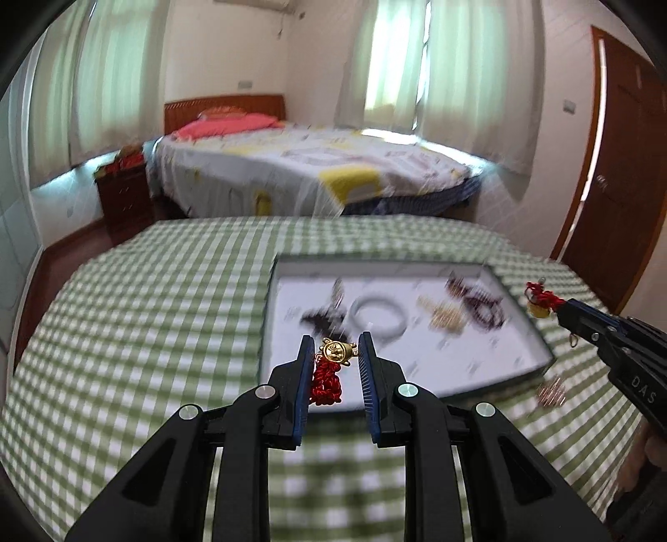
Question: Which of the point at 478,241 and the point at 522,106 is at the greater distance from the camera?
Answer: the point at 522,106

Question: Camera-to-point at 416,335 range (inches)?
Answer: about 11.1 inches

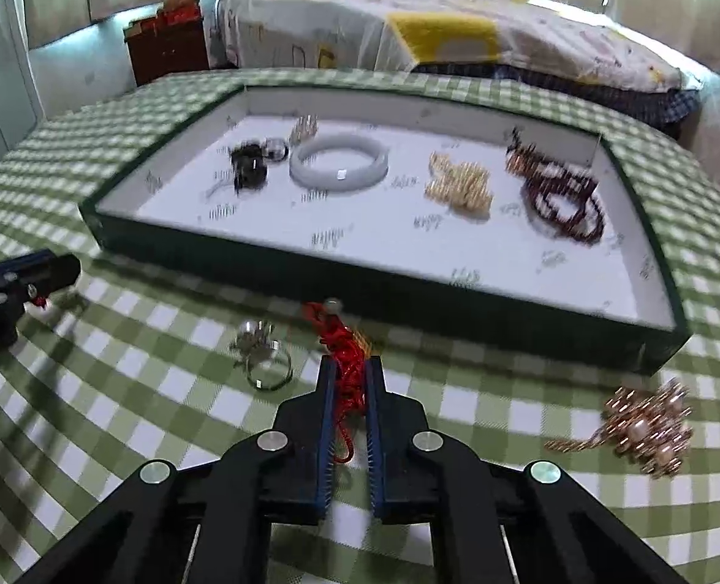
Question: Which of the point at 386,321 and the point at 432,190 is at the greater distance from the camera?
Answer: the point at 432,190

Question: Camera-to-point at 55,206 range (inches)?
Answer: about 9.7 inches

